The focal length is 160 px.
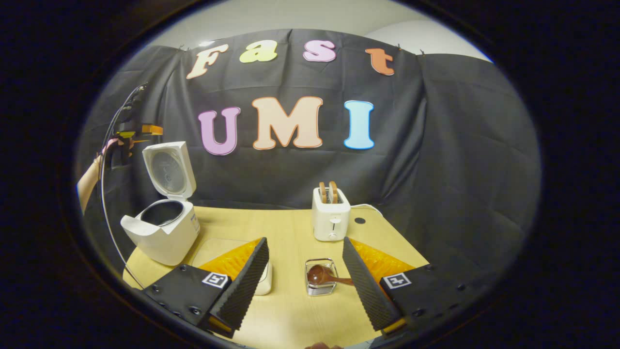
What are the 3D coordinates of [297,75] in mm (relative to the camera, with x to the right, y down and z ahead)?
(-61, -611, 632)

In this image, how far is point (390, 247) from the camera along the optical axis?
0.465 m

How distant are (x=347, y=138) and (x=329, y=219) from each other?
0.477m

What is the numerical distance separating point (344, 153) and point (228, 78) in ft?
2.599

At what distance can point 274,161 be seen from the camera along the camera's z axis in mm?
766

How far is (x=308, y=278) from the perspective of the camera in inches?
11.79

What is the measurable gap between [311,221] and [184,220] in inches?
20.16

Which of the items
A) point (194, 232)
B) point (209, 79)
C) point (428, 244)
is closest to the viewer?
point (194, 232)

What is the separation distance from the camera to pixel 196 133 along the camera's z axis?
0.648 meters

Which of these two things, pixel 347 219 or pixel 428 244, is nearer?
pixel 347 219

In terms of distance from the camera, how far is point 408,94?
25.71 inches

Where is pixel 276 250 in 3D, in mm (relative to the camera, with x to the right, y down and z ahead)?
(-110, 276, 462)

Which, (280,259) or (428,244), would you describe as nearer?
(280,259)

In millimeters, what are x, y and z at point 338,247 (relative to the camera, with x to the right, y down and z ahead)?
(102, 276, 491)

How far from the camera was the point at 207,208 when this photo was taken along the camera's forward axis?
0.687 m

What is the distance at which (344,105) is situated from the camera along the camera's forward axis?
0.694 m

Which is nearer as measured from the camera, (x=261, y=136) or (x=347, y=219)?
(x=347, y=219)

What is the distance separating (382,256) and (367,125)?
769 mm

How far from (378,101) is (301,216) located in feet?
2.618

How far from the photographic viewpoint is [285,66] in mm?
606

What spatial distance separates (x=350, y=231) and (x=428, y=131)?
782 millimetres

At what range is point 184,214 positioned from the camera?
365 mm

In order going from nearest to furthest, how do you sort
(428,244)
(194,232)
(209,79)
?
(194,232) < (209,79) < (428,244)
